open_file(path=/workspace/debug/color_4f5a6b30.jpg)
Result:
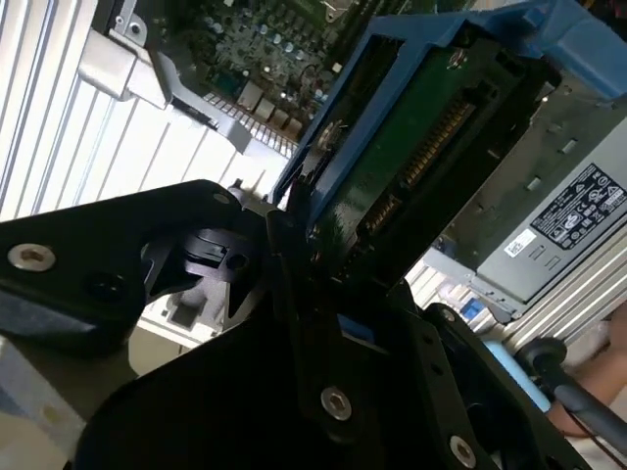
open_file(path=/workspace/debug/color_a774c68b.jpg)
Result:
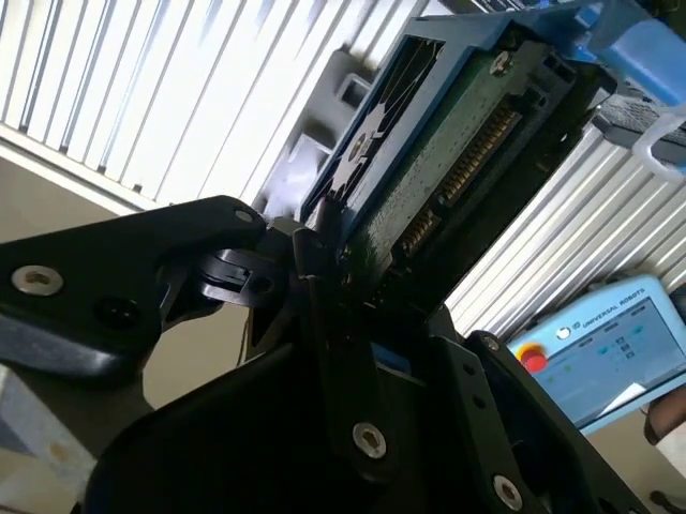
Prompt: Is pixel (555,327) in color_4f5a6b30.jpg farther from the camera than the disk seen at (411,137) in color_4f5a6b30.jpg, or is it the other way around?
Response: pixel (555,327) in color_4f5a6b30.jpg

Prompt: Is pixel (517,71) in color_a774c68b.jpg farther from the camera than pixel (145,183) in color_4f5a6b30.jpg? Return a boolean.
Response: false

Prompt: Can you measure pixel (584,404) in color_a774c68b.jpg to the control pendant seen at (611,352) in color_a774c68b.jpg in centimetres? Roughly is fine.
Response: about 9cm

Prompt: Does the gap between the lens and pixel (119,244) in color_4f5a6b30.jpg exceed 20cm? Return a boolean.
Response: false

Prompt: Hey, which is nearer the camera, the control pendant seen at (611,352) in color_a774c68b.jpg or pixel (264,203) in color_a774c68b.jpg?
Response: pixel (264,203) in color_a774c68b.jpg

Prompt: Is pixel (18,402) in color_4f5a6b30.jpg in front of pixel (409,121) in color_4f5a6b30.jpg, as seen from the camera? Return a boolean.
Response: true

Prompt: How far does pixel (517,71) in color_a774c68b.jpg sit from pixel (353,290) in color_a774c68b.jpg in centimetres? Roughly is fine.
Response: about 7cm

